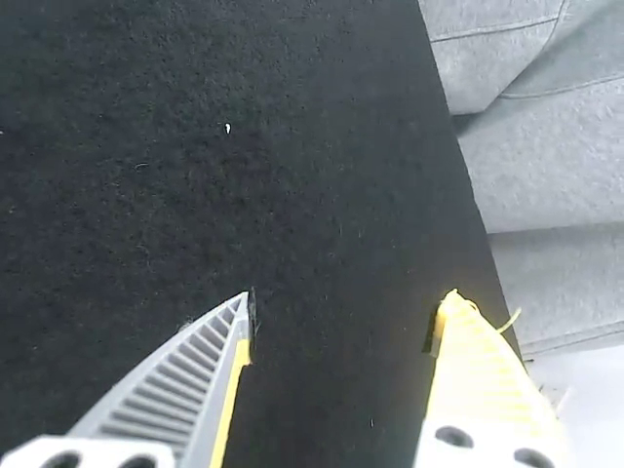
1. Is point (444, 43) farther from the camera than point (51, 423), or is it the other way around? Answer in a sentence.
Point (444, 43) sits farther back.
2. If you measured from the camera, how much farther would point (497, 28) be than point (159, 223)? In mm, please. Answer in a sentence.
Depth difference is 230 mm.
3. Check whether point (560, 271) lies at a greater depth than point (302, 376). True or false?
True
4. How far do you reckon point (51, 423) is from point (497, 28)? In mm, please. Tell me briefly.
478 mm
